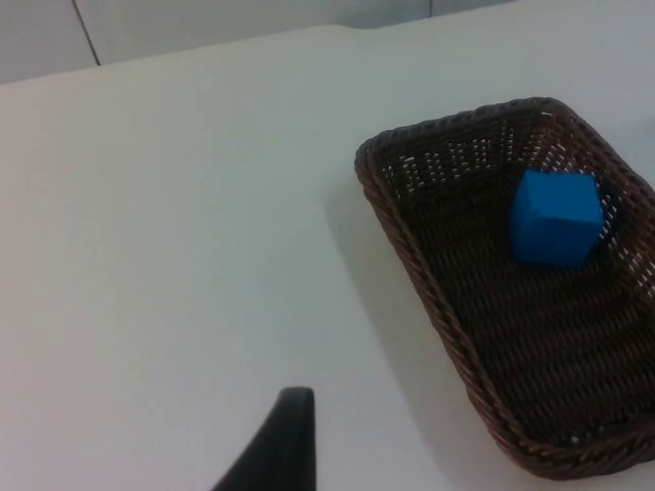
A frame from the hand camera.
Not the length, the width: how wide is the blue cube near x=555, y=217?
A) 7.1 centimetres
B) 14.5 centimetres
A) 7.1 centimetres
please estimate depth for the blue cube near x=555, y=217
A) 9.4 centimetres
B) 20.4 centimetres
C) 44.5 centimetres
C) 44.5 centimetres
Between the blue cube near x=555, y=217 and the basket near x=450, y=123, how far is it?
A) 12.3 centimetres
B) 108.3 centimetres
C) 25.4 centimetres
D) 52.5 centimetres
A) 12.3 centimetres
